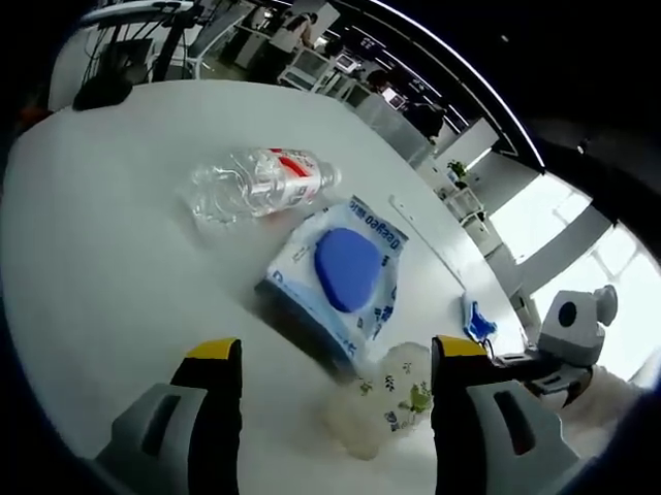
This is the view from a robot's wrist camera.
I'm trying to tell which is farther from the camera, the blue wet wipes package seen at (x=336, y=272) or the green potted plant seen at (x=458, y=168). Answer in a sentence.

The more distant is the green potted plant.

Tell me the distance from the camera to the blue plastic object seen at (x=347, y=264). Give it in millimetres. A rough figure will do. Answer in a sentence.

The depth is 216 mm.

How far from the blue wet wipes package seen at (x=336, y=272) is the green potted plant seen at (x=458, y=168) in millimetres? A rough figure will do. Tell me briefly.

Roughly 3738 mm.

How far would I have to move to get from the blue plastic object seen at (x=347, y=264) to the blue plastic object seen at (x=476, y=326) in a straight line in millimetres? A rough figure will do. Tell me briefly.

Approximately 358 mm.

